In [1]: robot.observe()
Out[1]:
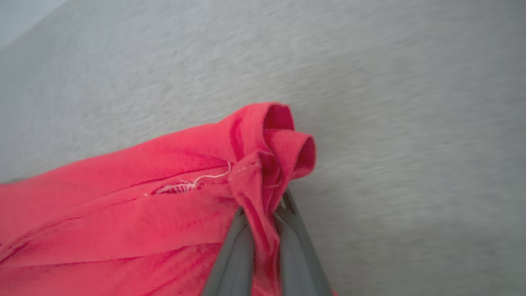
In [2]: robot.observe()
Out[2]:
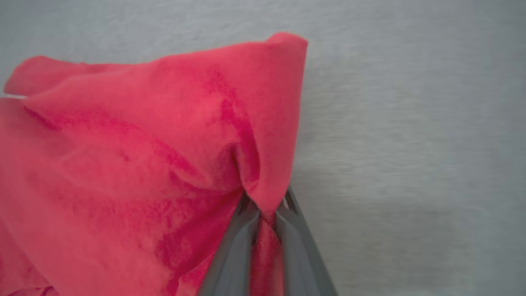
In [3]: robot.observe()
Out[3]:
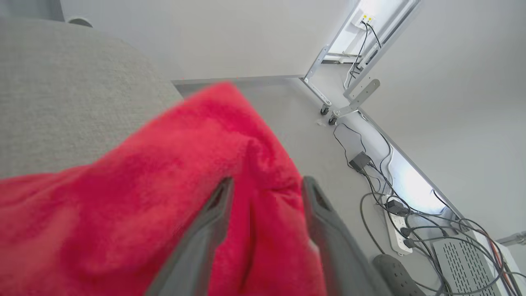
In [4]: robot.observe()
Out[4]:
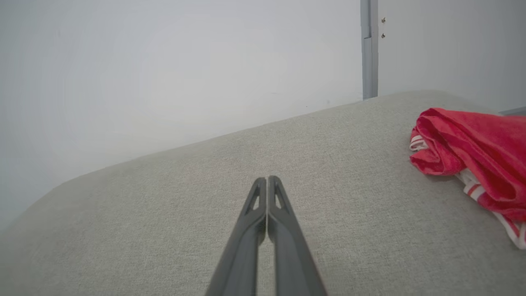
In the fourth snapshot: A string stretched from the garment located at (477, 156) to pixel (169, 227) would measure 34.0 centimeters.
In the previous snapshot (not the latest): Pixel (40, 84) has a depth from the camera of 18.4 centimeters.
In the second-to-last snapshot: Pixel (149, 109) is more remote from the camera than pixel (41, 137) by 5.8 centimeters.
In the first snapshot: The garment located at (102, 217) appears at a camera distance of 13.6 centimeters.
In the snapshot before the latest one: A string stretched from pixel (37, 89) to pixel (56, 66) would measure 3.8 centimeters.
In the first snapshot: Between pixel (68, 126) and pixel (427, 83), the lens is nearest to pixel (427, 83).
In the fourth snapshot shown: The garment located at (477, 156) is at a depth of 16.7 centimeters.
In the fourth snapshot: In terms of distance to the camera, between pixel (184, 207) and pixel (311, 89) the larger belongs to pixel (311, 89).
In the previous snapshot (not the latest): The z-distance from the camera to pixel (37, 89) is 17.9 centimeters.
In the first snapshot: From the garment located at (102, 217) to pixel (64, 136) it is 9.9 centimeters.
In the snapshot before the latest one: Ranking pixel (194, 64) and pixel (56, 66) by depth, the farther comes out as pixel (194, 64).
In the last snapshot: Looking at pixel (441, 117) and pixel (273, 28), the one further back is pixel (273, 28).
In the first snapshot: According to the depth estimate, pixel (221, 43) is 15.6 centimeters from the camera.
